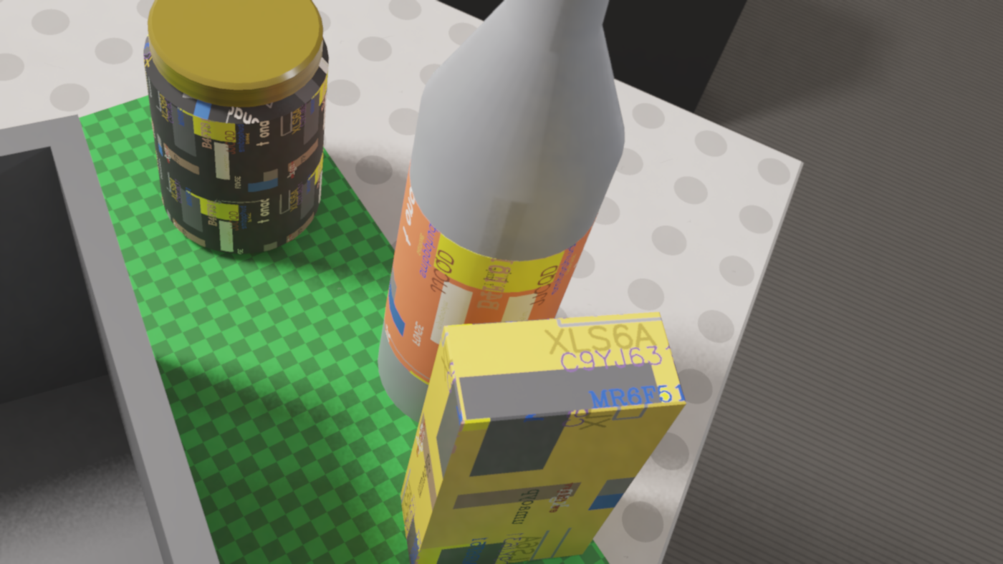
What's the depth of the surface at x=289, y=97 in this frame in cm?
48.8 cm
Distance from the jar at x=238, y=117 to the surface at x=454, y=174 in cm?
14.0 cm
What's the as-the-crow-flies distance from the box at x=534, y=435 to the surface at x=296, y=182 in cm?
21.2 cm
